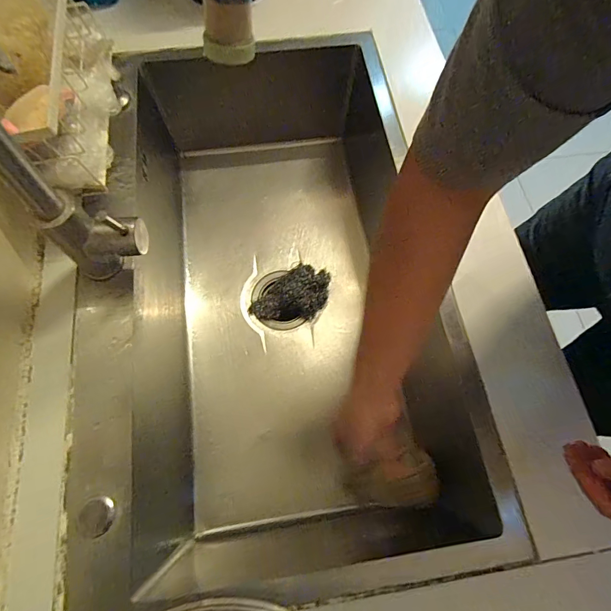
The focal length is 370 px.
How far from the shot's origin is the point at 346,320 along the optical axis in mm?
628

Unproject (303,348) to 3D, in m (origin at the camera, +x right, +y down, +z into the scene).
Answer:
(-0.004, 0.072, 0.617)

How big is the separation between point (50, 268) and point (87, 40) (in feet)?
0.923

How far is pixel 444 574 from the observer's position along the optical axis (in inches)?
13.71

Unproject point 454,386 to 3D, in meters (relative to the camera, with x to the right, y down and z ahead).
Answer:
(0.170, 0.093, 0.422)

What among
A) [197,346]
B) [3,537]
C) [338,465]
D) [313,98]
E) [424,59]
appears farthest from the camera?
[424,59]

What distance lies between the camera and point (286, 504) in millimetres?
524

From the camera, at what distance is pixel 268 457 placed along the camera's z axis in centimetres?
55.2

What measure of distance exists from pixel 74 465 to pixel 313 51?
658mm

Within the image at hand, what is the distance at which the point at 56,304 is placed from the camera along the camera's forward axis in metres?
0.434

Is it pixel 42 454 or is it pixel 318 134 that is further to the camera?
pixel 318 134

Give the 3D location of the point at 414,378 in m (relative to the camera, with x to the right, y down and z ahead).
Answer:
(0.127, 0.086, 0.433)

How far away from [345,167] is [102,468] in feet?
2.100

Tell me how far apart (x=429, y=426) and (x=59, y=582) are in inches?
15.56

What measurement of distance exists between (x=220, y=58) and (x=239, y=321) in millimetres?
404

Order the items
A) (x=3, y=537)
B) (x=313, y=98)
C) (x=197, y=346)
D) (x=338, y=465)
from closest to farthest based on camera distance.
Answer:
(x=3, y=537) → (x=338, y=465) → (x=197, y=346) → (x=313, y=98)

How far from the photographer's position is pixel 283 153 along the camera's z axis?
29.22 inches

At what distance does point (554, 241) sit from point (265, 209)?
493 mm

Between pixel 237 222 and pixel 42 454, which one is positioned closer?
pixel 42 454

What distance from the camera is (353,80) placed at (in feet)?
2.137

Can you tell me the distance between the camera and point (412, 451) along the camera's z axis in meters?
0.424

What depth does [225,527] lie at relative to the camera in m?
0.506
